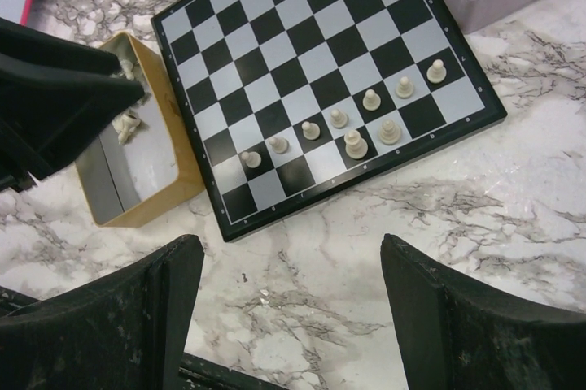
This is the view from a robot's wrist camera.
**Question:** What's the distance between the gripper's fingertips and the pawn at 435,71, in cm? Just the number.
**Answer:** 22.5

**Question:** Is the separation between the chequered black-and-white chessboard at 275,61 and the tool tip below 10 cm? Answer yes or no.
**Answer:** no

